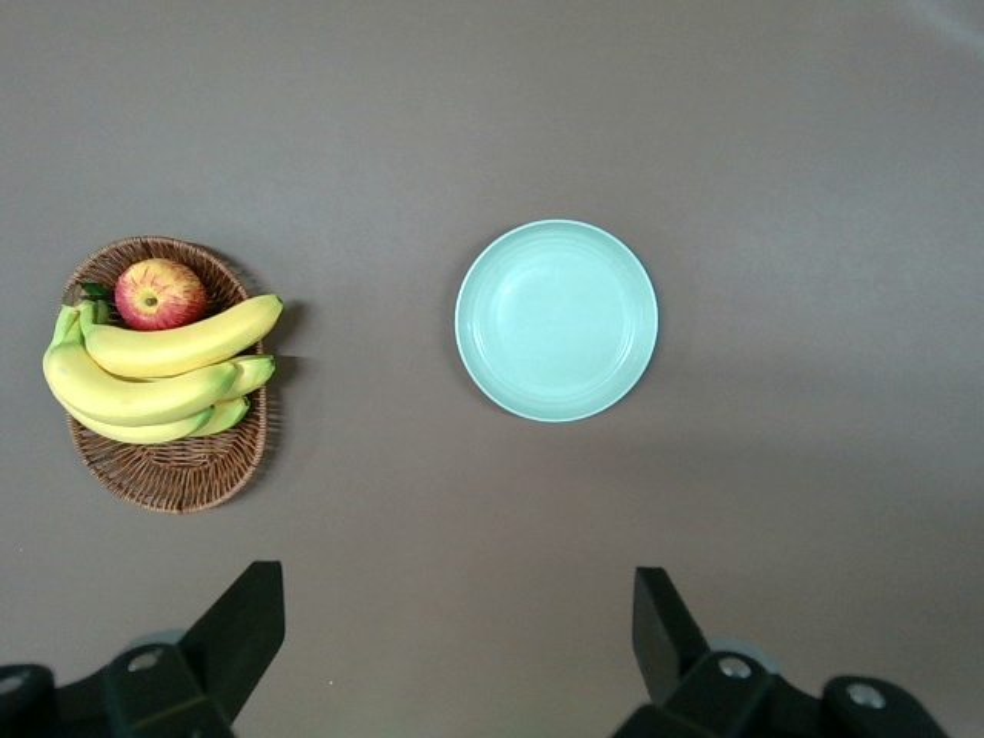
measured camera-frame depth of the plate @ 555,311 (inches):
23.8
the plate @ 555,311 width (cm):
19.9
